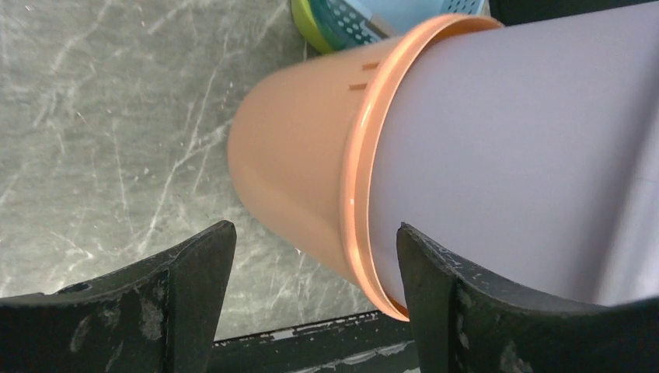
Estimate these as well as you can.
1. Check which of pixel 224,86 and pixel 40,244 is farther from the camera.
pixel 224,86
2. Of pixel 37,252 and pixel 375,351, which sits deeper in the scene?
pixel 375,351
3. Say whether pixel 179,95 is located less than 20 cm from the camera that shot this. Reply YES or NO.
NO
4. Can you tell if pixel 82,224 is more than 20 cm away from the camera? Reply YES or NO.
YES
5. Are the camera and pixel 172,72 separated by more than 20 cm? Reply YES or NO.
YES
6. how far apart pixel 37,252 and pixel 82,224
4.5 cm
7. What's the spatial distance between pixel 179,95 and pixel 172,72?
2.7 cm
